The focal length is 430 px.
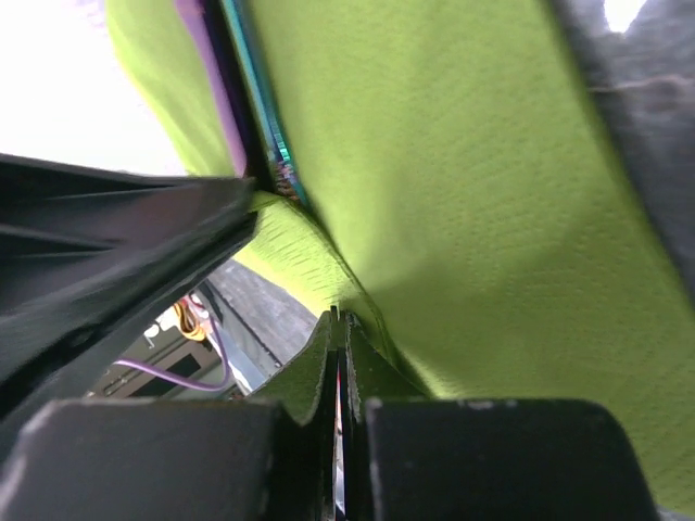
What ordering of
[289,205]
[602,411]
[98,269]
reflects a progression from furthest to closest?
[289,205]
[98,269]
[602,411]

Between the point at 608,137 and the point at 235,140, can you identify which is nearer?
the point at 608,137

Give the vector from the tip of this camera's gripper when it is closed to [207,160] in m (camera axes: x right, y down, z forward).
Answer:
(-0.058, -0.065, 0.034)

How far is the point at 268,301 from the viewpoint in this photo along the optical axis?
0.853 feet

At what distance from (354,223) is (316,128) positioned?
0.03 meters

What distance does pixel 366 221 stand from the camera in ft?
0.36

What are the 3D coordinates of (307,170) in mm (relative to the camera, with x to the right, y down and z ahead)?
(-10, -25, 117)

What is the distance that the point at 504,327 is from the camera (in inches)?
3.48

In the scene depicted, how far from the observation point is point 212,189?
12.0cm

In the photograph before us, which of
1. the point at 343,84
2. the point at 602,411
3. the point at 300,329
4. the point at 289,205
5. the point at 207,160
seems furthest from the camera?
the point at 300,329

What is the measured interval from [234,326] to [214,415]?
45.4 centimetres

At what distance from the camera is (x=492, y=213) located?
7.3cm

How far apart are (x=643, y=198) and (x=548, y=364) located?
4.3cm

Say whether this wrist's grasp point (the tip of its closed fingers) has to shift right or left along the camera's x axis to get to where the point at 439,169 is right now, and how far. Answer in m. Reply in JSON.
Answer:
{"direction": "right", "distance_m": 0.019}

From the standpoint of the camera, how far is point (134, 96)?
235 mm

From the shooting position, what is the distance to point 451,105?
0.219ft

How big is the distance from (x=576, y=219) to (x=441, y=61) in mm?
31

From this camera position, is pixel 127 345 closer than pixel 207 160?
Yes

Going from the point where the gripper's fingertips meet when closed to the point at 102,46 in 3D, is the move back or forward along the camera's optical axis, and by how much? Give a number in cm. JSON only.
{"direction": "forward", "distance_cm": 7.8}

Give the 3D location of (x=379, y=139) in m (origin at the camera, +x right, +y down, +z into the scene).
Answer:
(0.007, -0.025, 0.086)

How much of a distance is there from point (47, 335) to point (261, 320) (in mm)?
225

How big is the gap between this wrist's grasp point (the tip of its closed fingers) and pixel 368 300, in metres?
0.02

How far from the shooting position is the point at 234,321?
456mm

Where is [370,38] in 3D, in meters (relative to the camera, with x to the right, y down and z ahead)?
(0.004, -0.038, 0.072)

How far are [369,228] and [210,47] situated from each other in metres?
0.06

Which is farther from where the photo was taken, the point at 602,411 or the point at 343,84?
the point at 343,84

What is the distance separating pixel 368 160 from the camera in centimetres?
9.2
